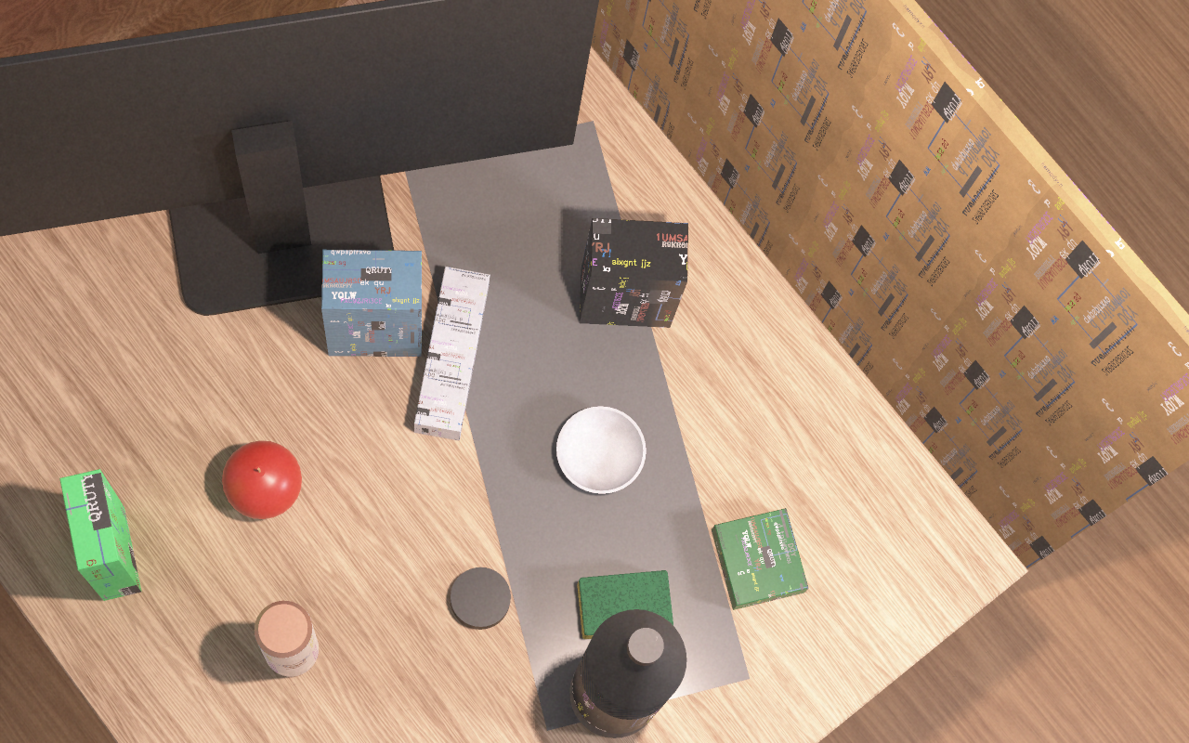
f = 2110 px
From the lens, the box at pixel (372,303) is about 6.6 ft away.
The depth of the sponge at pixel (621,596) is 6.8 ft.
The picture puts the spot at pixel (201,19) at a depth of 7.8 ft.
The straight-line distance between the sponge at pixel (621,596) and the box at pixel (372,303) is 1.2 ft.
